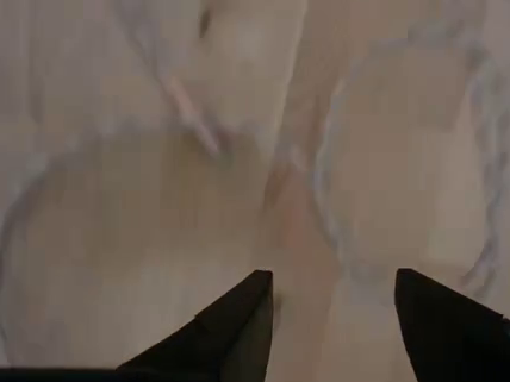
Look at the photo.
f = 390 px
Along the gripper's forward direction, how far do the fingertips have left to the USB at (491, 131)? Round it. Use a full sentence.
The approach-axis offset between the TCP and the USB at (491, 131) is 12cm.
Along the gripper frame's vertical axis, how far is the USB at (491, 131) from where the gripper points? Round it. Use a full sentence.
Aligning the fingers with the USB at (491, 131), as seen in the wrist camera, takes a vertical move of 3cm up.
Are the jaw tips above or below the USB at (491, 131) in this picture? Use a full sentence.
The jaw tips appear below the USB at (491, 131) in the picture.
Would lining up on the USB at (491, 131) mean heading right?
Yes.
